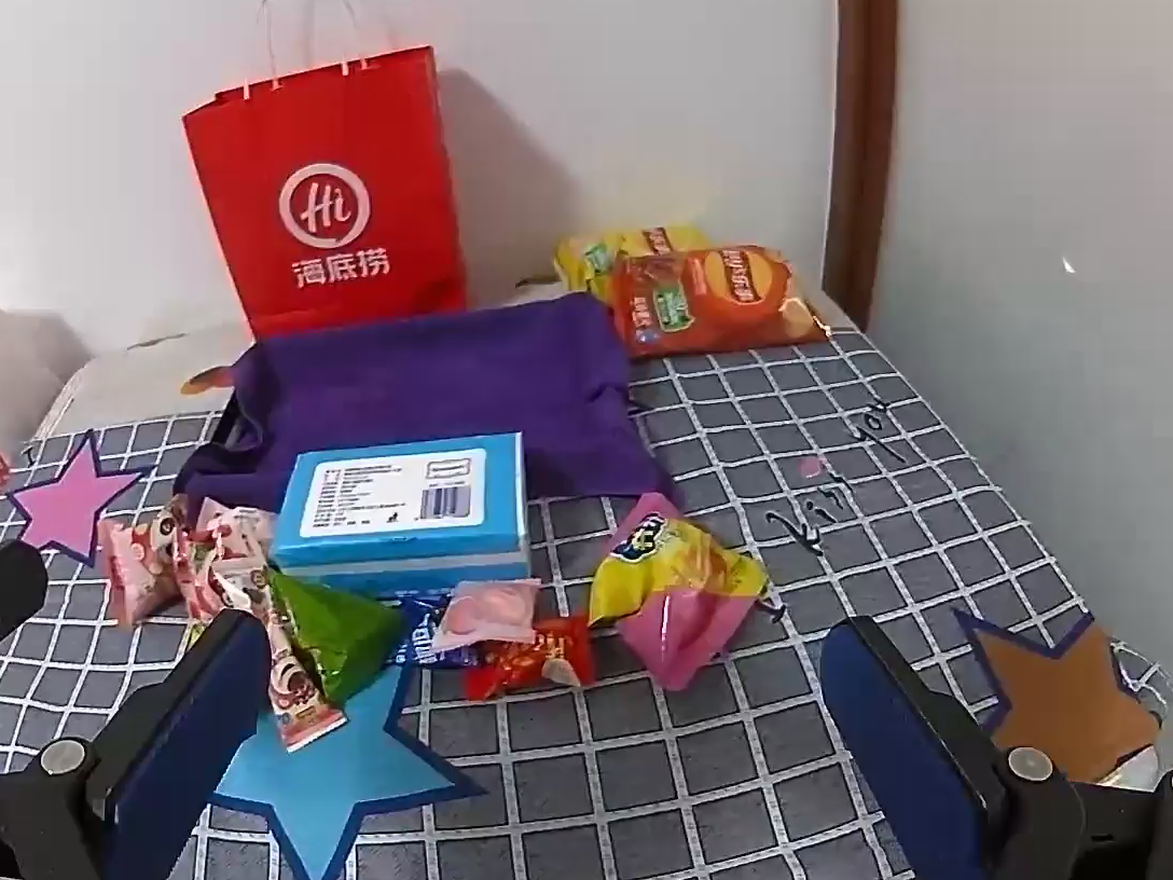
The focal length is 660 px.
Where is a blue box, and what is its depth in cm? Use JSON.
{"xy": [433, 514], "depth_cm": 38.3}
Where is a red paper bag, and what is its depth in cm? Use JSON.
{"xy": [319, 169], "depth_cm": 53.0}
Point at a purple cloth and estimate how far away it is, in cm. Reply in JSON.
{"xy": [535, 369], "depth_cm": 58.2}
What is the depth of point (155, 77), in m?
0.54
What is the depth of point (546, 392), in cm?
56.0
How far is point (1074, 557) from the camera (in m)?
0.46
